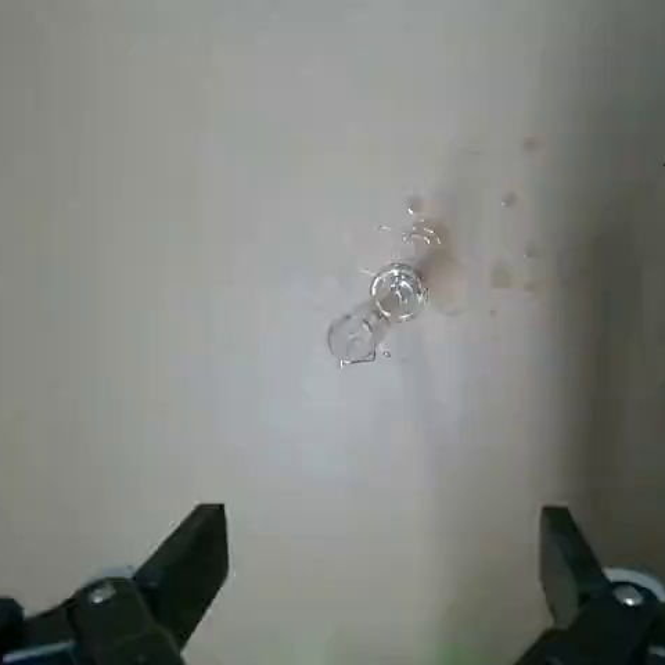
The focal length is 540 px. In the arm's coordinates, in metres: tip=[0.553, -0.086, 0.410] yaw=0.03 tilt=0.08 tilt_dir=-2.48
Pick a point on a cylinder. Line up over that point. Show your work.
Cylinder: pixel (392, 297)
Spot straight below the gripper: (440, 319)
Gap right in the picture ≈ -0.049 m
Gap up in the picture ≈ 0.023 m
Picture right, in the arm's axes = (cos(yaw), sin(yaw)) = (cos(0.03), sin(0.03)) = (1.000, 0.030)
Picture up, in the arm's axes = (-sin(yaw), cos(yaw)) = (-0.030, 1.000)
Move = gap right × picture right + gap up × picture up = -0.049 × (1.000, 0.030) + 0.023 × (-0.030, 1.000) = (-0.050, 0.022) m
New position = tip + move = (0.553, -0.086) + (-0.050, 0.022) = (0.503, -0.064) m
Length of the move = √((-0.050)² + 0.022²) = 0.055 m
Lined up before moving (within 0.02 m)? 0.055 ≥ 0.02, so no
